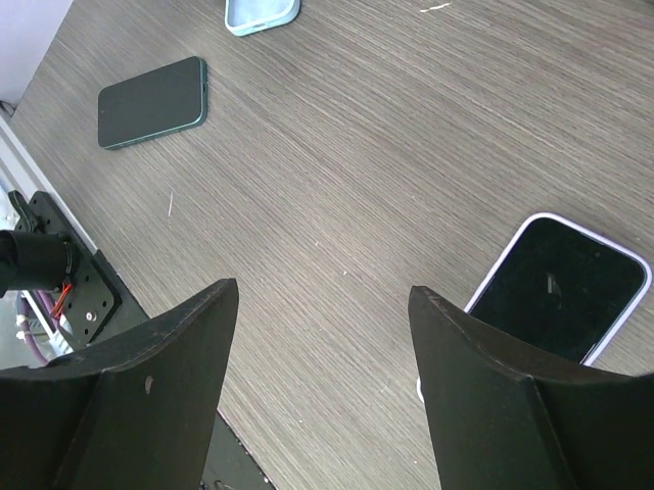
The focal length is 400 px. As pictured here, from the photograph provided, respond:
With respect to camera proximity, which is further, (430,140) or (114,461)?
(430,140)

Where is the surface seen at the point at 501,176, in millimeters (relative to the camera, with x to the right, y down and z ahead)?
(118, -47, 272)

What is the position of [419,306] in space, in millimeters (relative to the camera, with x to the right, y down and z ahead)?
(30, 21, 133)

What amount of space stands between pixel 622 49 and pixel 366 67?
6.74 inches

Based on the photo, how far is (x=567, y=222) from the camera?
24.3 cm

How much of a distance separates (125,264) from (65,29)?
32.3cm

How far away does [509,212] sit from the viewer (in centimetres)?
26.8

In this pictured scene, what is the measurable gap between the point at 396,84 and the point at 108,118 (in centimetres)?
31.9

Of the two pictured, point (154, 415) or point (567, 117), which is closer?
point (154, 415)

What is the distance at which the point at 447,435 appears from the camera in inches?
4.03

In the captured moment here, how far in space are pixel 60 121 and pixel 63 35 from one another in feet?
0.370

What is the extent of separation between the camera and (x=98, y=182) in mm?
446

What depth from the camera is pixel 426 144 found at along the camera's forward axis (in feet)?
0.969

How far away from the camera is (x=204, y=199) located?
0.379m

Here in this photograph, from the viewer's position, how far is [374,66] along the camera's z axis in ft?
1.042

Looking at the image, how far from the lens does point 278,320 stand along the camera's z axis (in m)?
0.335

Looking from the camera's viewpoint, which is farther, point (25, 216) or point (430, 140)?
point (25, 216)
